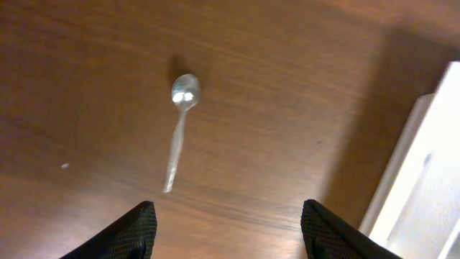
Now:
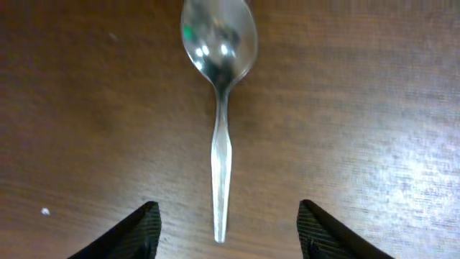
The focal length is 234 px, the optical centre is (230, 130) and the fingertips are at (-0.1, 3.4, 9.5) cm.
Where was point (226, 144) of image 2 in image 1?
[180, 138]
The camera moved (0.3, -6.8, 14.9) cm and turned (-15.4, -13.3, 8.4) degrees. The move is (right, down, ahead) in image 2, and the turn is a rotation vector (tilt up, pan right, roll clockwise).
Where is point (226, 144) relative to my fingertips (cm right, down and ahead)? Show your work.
In image 1: (180, 138)
Lens distortion: small
Corrected for the turn = (180, 138) rotated by (15.4, 13.3, -8.4) degrees = (232, 78)
Shift in y = 78 − 144 = -66 px
Pixels from centre = 78 − 130 = -52 px
Depth = (focal length × move down − pixels from centre × move ahead) ÷ shift = (234 × (-6.8) − (-52) × 14.9) ÷ (-66) = (-1591.2 − (-774.8)) ÷ (-66) = -816.4 ÷ (-66) = 12.4 cm
Right of the camera = (x − centre x) × depth ÷ focal length = (226 − 230) × 12.4 ÷ 234 = -0.2 cm
Down from the camera = (y − centre y) × depth ÷ focal length = (144 − 130) × 12.4 ÷ 234 = 0.7 cm
Offset = (right, down, depth) − fingertips = (-0.2, 0.7, 12.4) − (-0.1, 3.4, 9.5) = (-0.1, -2.7, 2.9) cm
Is that point where the fingertips would close? no
